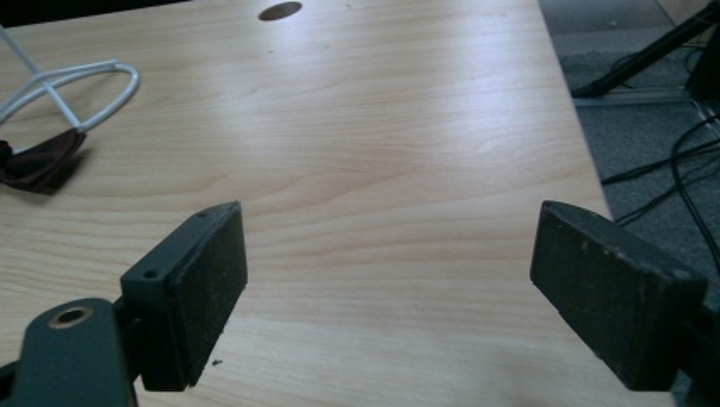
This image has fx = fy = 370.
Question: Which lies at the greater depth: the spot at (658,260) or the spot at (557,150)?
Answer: the spot at (557,150)

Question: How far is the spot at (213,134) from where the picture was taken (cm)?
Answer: 25.6 cm

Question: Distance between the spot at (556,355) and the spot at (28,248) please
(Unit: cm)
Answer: 27.4 cm

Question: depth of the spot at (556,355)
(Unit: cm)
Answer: 12.5 cm

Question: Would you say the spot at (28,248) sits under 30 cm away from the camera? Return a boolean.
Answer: true

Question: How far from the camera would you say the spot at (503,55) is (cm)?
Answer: 25.4 cm

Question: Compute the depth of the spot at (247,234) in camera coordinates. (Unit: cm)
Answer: 18.8 cm

